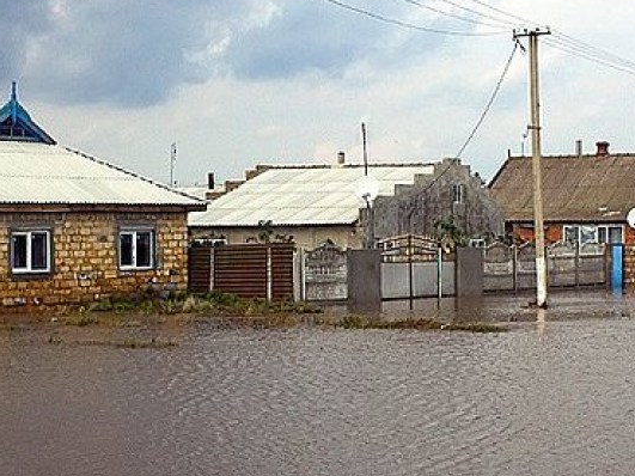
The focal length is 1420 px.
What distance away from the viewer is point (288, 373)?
801 inches

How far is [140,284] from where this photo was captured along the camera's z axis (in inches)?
1376

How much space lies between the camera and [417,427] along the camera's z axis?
15.0 metres

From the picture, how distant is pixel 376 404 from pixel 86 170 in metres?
21.2

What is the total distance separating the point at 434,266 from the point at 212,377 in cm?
2171

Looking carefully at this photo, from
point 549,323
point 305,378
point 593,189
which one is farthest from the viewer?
point 593,189

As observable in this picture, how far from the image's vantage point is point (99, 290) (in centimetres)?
3404

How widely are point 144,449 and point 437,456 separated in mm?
2828

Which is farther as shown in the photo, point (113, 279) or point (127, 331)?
point (113, 279)

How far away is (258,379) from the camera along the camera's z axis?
19.6 m

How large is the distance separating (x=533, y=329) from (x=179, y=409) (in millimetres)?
13439

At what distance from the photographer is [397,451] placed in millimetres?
13475

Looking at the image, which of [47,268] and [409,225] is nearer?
[47,268]

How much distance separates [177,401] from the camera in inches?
680

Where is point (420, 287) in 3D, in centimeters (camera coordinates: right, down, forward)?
(292, 141, 4024)

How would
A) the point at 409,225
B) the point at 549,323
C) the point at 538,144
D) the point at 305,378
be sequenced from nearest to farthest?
the point at 305,378 < the point at 549,323 < the point at 538,144 < the point at 409,225

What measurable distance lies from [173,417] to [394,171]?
3722cm

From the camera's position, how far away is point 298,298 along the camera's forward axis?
37225 millimetres

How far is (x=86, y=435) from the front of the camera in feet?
47.6

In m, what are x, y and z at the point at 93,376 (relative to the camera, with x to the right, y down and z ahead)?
(-3.15, 1.94, 19.97)

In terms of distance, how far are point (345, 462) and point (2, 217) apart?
20855mm

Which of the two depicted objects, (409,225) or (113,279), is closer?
(113,279)

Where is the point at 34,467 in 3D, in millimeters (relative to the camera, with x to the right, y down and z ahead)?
(-2542, 2053, 12751)
